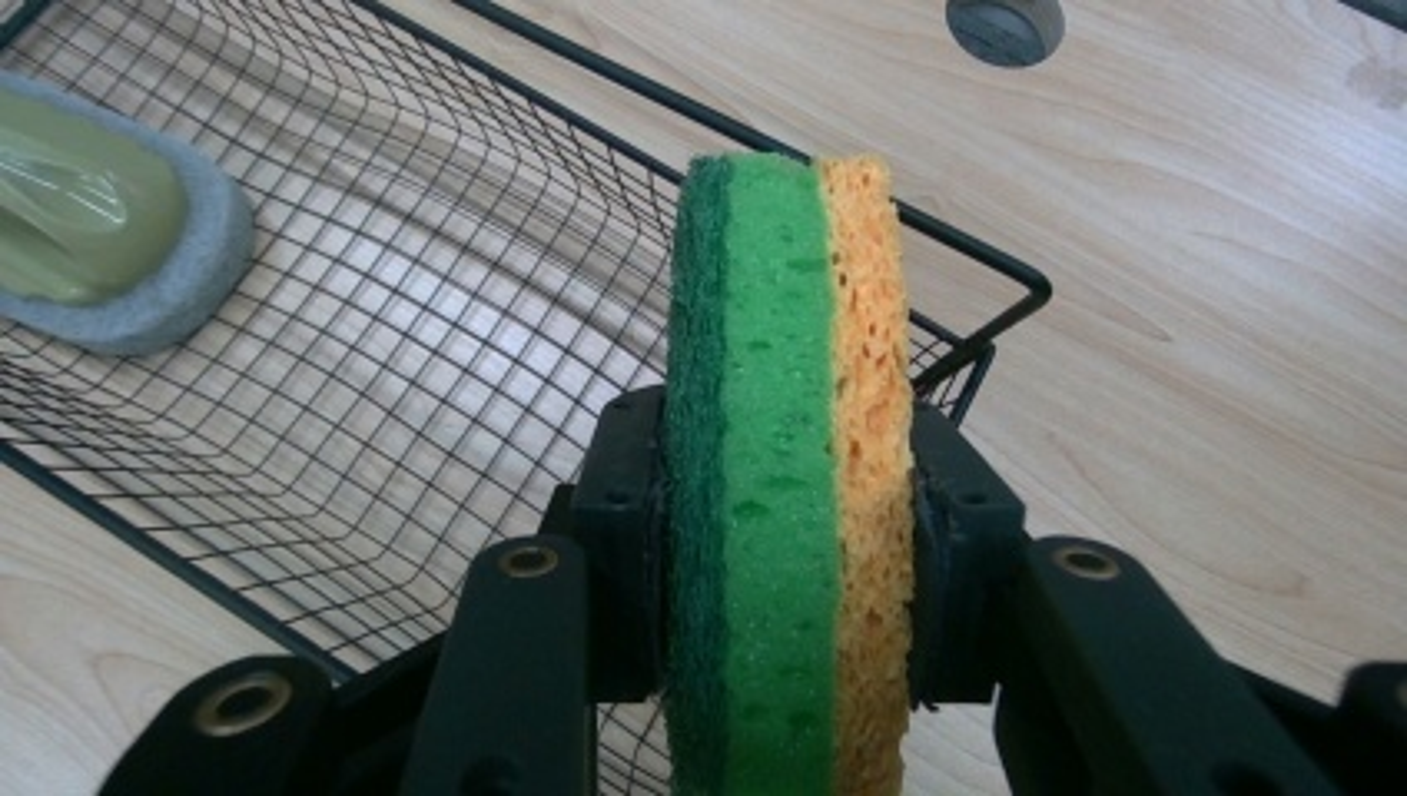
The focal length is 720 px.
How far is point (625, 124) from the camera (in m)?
0.284
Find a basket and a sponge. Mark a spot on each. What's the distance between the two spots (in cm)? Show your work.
Basket: pixel (310, 456), depth: about 24.4 cm
Sponge: pixel (144, 316), depth: about 23.5 cm
Difference in the image plane: about 6.8 cm
Depth difference = 24.4 - 23.5 = 0.9 cm
Straight-line distance = sqrt(difference in the image plane^2 + depth difference^2) = sqrt(6.8^2 + 0.9^2) = 6.9 cm
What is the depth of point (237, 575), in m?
0.235
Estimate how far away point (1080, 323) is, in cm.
26.7
